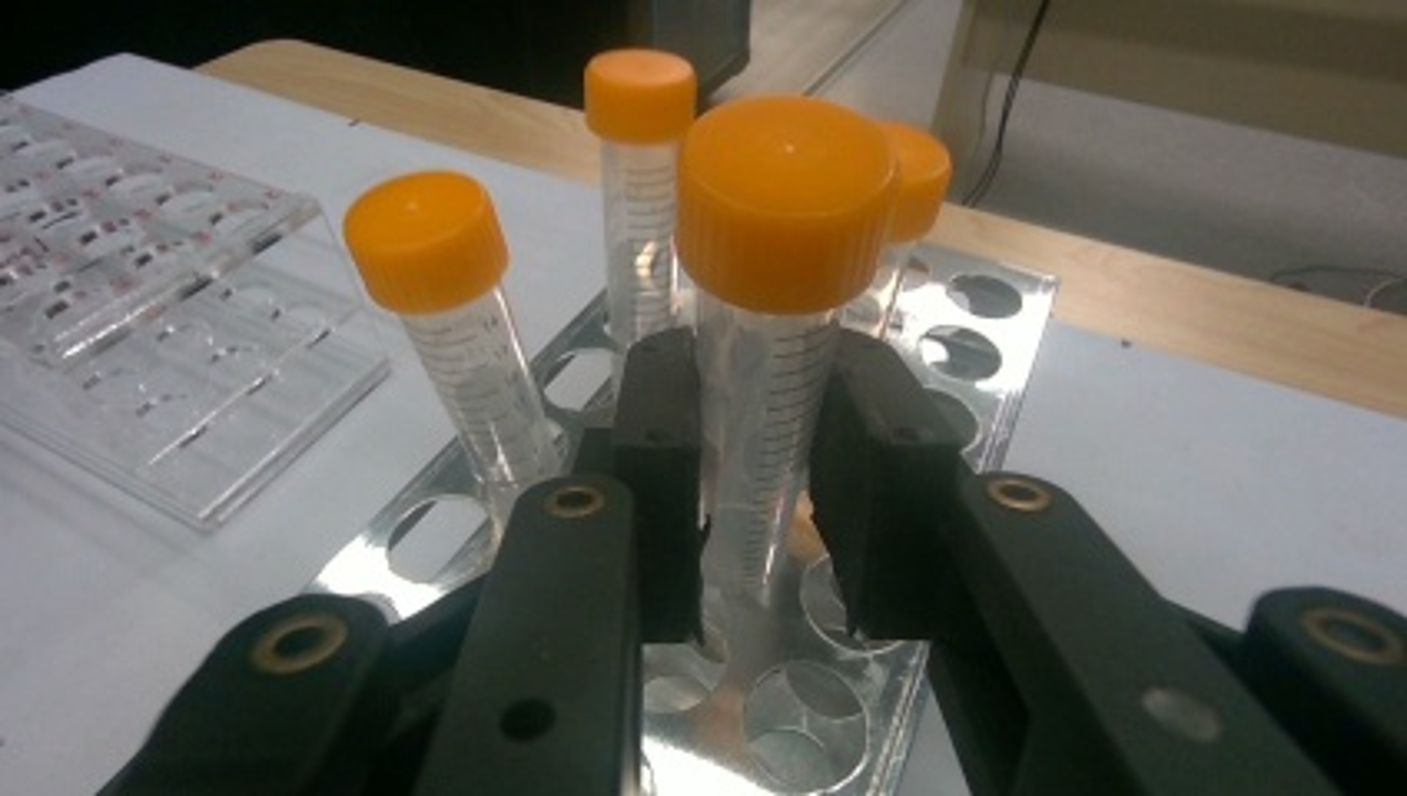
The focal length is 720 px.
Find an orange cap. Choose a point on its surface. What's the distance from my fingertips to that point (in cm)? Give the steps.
Where the fingertips would meet: at (759, 453), depth ≈ 11.2 cm
Orange cap: at (423, 230), depth ≈ 9.6 cm
Ahead = object depth - fingertip depth = 9.6 - 11.2 = -1.6 cm
Right of the fingertips ≈ -4.6 cm
Down from the fingertips ≈ -3.1 cm
Total distance = √(ahead² + right² + down²) = √((-1.6)² + (-4.6)² + (-3.1)²) = 5.8 cm
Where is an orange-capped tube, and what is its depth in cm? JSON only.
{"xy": [784, 157], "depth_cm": 5.9}
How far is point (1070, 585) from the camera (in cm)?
6.1
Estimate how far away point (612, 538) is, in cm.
6.9
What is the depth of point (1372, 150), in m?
1.104
